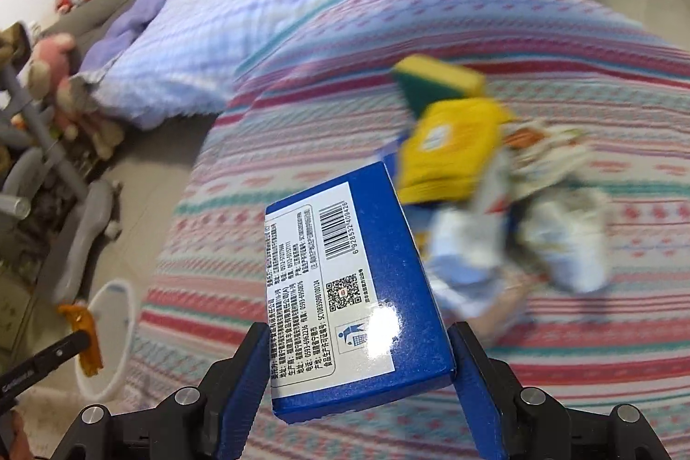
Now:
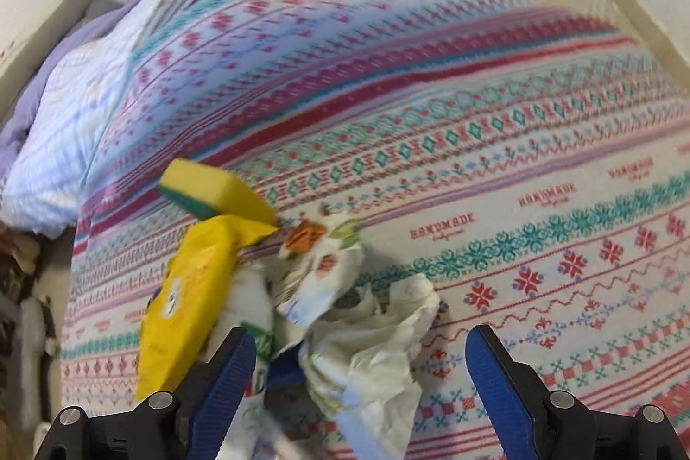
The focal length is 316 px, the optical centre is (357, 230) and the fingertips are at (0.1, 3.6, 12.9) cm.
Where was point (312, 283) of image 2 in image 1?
[561, 152]
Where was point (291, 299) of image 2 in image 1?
[533, 164]
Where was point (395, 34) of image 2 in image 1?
[588, 33]
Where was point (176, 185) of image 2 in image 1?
[419, 71]
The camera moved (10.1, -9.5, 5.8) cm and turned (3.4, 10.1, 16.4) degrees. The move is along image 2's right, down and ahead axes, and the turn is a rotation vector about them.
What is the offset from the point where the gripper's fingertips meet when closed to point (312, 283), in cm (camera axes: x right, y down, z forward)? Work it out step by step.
In image 1: (561, 152)
Lens distortion: too large to triangulate
Depth ≈ 14.8 cm
Right of the camera = (x − centre x) × depth / focal length = (312 − 357) × 14.8 / 316 = -2.1 cm
Down from the camera = (y − centre y) × depth / focal length = (283 − 230) × 14.8 / 316 = 2.5 cm
Offset = (right, down, depth) − fingertips = (-2.1, 2.5, 14.8) − (0.1, 3.6, 12.9) = (-2.2, -1.1, 1.9) cm
If I closed now, would that point be between the fingertips? no
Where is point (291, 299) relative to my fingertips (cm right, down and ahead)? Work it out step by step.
In image 1: (533, 164)
Lens distortion: too large to triangulate
Depth ≈ 15.2 cm
Right of the camera = (x − centre x) × depth / focal length = (291 − 357) × 15.2 / 316 = -3.2 cm
Down from the camera = (y − centre y) × depth / focal length = (299 − 230) × 15.2 / 316 = 3.3 cm
Offset = (right, down, depth) − fingertips = (-3.2, 3.3, 15.2) − (0.1, 3.6, 12.9) = (-3.3, -0.3, 2.3) cm
If I closed now, would that point be between the fingertips? no
